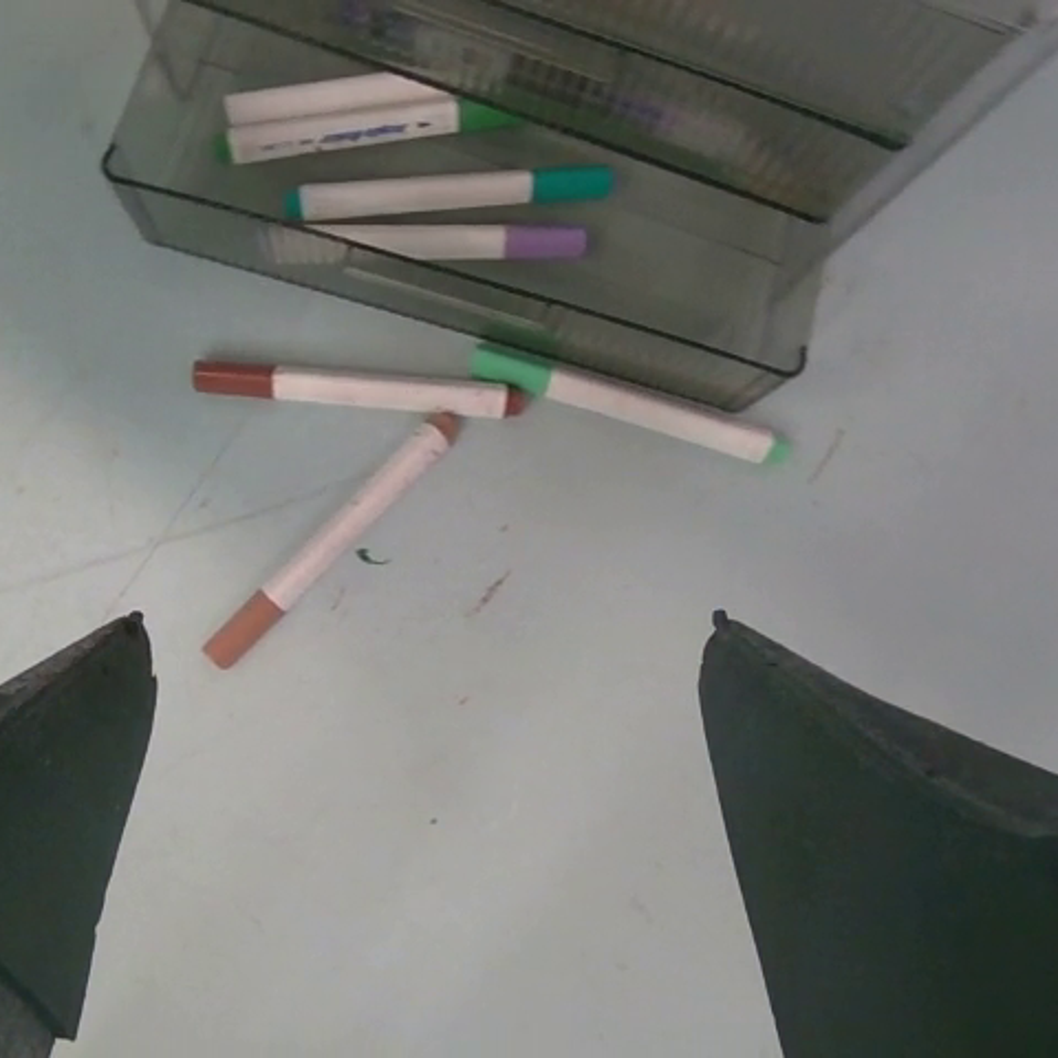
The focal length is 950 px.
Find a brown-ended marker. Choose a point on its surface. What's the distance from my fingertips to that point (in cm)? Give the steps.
Where the fingertips would meet: at (425, 637), depth ≈ 14.9 cm
Brown-ended marker: at (236, 380), depth ≈ 35.1 cm
Forward = object depth - fingertip depth = 35.1 - 14.9 = 20.2 cm
Right of the fingertips ≈ -7.2 cm
Down from the fingertips ≈ -7.2 cm
Total distance = sqrt(forward^2 + right^2 + down^2) = sqrt(20.2^2 + (-7.2)^2 + (-7.2)^2) = 22.6 cm
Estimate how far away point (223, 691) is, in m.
0.344
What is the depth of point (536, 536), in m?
0.356
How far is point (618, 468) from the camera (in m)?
0.360
